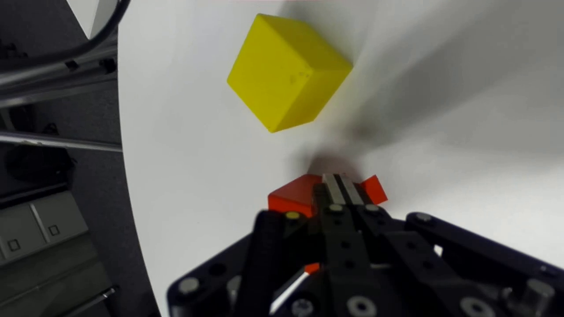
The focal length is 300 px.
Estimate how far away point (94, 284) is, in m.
3.041
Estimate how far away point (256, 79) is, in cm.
18.2
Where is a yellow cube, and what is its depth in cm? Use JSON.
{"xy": [291, 71], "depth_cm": 16.6}
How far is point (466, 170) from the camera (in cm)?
16.9
